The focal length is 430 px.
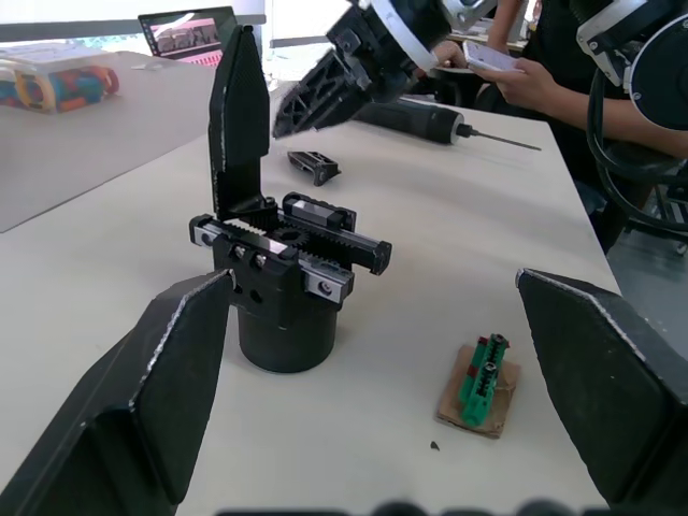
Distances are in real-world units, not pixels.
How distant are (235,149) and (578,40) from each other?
0.23 m

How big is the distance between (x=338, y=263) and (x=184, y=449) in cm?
12.0

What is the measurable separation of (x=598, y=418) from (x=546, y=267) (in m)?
0.25

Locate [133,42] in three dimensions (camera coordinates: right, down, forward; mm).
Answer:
(-476, -482, 972)

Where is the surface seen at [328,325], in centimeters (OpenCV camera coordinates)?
(-0.6, 3.3, 19.3)

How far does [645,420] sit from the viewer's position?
0.06m

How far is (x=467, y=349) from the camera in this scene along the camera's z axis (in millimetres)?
216

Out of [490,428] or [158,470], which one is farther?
[490,428]

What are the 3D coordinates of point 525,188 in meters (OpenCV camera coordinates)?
(0.180, -0.063, 0.414)

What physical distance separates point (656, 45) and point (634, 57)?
16 millimetres

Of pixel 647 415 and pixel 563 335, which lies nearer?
pixel 647 415

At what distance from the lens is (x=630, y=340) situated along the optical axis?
0.214 feet

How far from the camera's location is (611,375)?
6.8cm

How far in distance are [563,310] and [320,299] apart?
105mm

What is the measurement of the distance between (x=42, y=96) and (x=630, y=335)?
574mm

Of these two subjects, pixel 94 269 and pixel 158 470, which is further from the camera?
pixel 94 269

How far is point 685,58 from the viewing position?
9.11 inches

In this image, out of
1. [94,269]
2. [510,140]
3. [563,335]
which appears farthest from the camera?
[510,140]

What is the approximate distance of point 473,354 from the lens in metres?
0.21

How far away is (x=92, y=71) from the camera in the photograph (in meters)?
0.52

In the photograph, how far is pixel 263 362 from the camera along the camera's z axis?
0.635 feet

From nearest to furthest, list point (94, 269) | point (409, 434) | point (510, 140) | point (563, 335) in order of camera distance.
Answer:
point (563, 335) < point (409, 434) < point (94, 269) < point (510, 140)

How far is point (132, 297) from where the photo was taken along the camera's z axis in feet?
0.77
